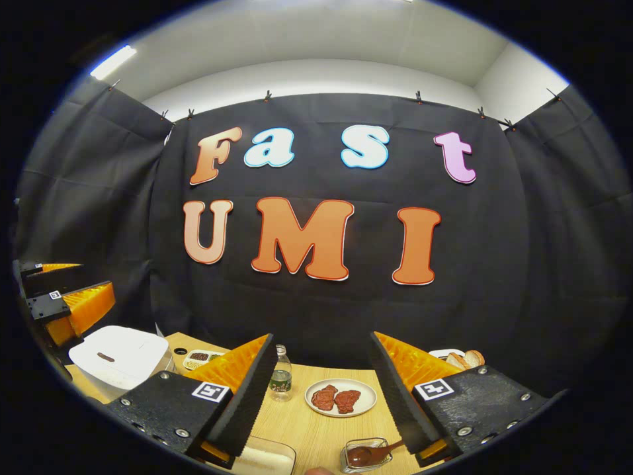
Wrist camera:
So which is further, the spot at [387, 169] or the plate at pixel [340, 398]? the spot at [387, 169]
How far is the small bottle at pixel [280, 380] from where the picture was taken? 41.1cm
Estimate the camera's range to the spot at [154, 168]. 98.6cm
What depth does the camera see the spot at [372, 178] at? 75.2cm
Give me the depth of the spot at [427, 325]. 67.0cm
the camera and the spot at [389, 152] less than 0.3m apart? no
